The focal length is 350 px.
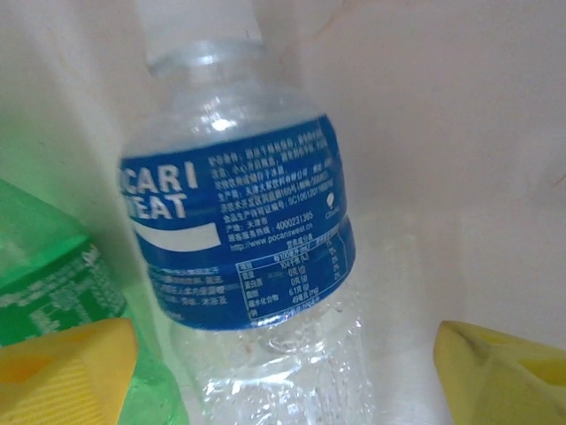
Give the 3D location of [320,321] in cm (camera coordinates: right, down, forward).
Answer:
(1.7, 4.8, 15.4)

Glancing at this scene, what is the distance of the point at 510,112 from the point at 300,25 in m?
0.081

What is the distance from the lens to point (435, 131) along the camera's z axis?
0.417ft

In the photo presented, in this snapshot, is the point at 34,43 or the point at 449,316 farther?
the point at 449,316

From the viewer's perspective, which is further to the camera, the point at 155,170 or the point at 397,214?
the point at 397,214

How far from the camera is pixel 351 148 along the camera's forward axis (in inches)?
5.15

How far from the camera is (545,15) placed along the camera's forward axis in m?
0.114

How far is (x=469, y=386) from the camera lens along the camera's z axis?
0.257 feet

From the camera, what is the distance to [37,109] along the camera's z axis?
13.3 centimetres

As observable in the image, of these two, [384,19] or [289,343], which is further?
[289,343]

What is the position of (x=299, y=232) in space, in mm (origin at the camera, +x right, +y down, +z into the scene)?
(4, 5, 81)

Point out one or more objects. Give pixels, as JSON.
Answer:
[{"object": "clear bottle", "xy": [248, 248]}]

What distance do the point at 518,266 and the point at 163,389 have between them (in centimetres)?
16.2

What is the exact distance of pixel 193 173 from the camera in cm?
7.3

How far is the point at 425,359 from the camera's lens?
0.513 feet

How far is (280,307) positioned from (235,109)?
4.8 cm

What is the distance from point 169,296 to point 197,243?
0.021 m

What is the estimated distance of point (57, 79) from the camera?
12.9 cm
